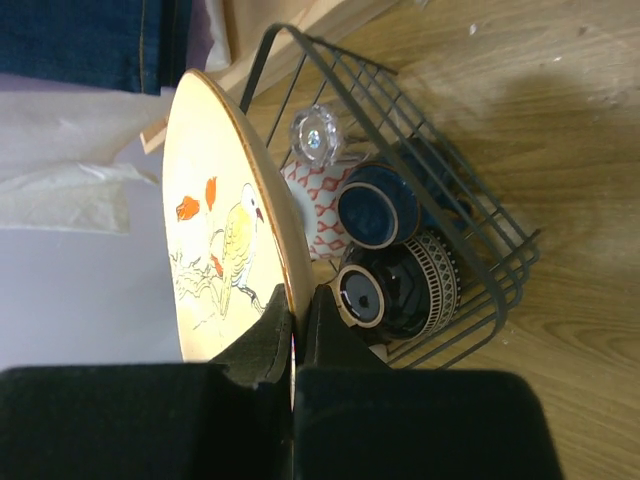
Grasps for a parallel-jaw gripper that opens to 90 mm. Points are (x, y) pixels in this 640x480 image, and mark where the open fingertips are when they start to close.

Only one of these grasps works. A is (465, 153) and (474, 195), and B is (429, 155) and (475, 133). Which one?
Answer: B

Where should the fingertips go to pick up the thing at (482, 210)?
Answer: [[451, 182], [489, 166]]

